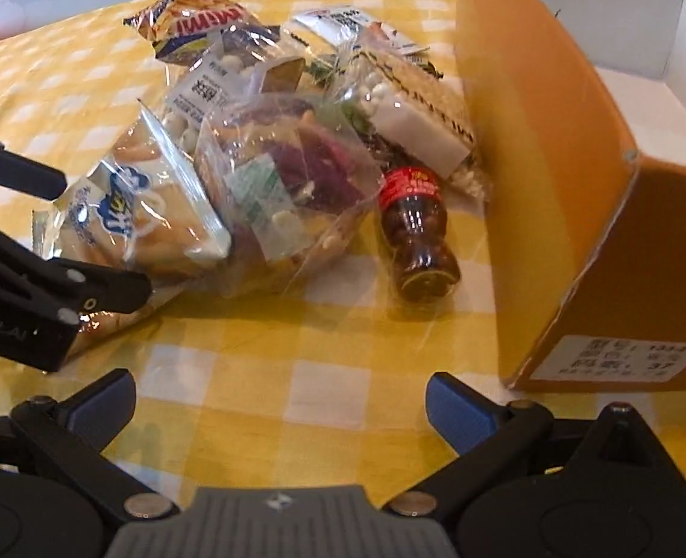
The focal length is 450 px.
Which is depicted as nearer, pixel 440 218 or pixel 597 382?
pixel 597 382

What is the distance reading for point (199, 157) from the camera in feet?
0.572

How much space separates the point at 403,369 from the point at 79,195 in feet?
0.535

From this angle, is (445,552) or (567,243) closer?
(445,552)

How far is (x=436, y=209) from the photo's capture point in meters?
0.188

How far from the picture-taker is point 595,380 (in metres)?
0.148

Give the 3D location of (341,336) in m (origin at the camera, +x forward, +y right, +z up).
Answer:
(0.182, 0.000, -0.023)

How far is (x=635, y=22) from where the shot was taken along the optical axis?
27.3 cm

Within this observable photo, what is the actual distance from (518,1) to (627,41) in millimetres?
255

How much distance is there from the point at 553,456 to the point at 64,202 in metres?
0.220

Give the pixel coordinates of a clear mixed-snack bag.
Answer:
(283, 186)

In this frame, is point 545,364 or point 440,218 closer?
point 545,364

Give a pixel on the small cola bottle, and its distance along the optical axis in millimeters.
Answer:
[416, 228], 182 millimeters

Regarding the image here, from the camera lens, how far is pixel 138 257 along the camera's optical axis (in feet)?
0.551

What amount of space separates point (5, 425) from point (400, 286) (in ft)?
0.467

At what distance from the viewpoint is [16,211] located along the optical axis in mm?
244

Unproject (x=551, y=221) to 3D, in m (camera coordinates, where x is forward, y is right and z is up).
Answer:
(0.124, 0.063, 0.016)

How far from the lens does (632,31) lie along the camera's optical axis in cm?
28.0

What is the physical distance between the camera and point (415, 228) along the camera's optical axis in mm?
182

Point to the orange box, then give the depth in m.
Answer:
(560, 198), 0.116 m
